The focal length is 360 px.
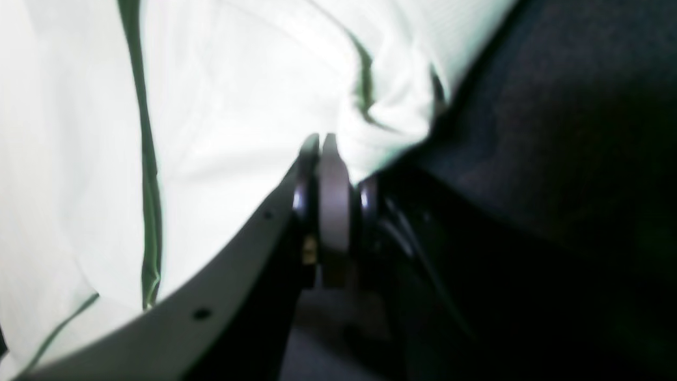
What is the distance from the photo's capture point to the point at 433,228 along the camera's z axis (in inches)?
3.02

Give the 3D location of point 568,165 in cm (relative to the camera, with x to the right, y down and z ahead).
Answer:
(5.5, -0.6, 8.4)

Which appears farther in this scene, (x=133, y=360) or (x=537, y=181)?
(x=537, y=181)

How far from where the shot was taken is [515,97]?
0.088 metres

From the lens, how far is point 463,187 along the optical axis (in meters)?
0.094

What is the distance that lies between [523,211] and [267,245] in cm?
6.4

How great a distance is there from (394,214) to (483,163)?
30 mm

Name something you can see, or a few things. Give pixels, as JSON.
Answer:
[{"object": "shirt", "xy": [275, 114]}]

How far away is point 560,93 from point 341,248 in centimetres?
6.5

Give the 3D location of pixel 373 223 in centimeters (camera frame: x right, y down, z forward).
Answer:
(0.9, 0.9, 9.2)

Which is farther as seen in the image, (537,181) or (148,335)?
(537,181)

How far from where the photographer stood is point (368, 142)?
0.302ft

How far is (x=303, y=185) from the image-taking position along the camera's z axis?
0.091 m

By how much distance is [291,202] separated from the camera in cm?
8.8

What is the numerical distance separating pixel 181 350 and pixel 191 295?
1.3 cm

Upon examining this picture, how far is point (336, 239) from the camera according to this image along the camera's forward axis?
0.095m

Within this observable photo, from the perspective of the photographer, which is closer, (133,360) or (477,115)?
(133,360)

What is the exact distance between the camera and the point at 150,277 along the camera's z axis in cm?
18.9
